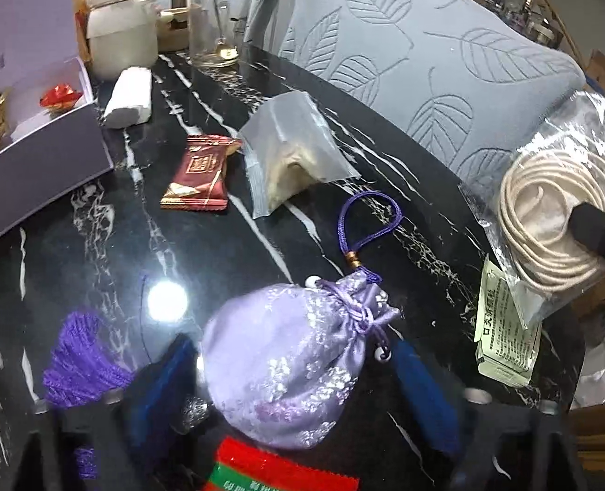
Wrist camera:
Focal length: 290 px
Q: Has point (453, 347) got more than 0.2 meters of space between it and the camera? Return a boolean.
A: false
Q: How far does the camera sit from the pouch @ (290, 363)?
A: around 0.088 meters
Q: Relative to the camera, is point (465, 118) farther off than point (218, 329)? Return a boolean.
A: true
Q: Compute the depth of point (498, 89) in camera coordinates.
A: around 0.229 meters
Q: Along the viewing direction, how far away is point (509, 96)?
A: around 0.221 meters
